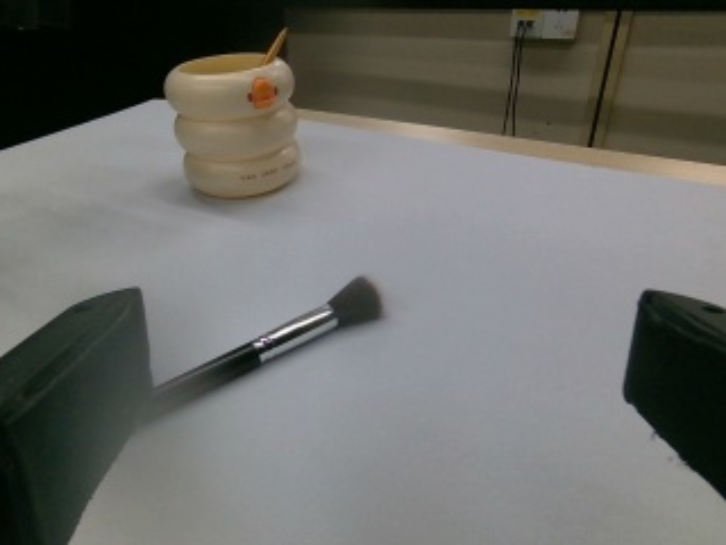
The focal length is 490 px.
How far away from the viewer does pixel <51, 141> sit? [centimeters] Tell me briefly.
The camera depth at pixel <51, 141> is 56.2 cm.
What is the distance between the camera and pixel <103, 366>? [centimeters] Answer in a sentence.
The estimated depth of pixel <103, 366> from the camera is 6.9 cm.
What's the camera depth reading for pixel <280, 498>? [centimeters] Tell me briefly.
The picture puts pixel <280, 498> at a depth of 18.6 cm.
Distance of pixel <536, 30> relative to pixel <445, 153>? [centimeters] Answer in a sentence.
In the real scene, pixel <445, 153> and pixel <536, 30> are separated by 110.8 cm, point to point.
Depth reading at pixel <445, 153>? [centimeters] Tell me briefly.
Pixel <445, 153> lies at roughly 47.0 cm from the camera.
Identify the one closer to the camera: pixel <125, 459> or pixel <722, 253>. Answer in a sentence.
Of pixel <125, 459> and pixel <722, 253>, nearest the camera position is pixel <125, 459>.
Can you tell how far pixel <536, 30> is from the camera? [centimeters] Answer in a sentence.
The distance from the camera to pixel <536, 30> comes out to 135.1 cm.
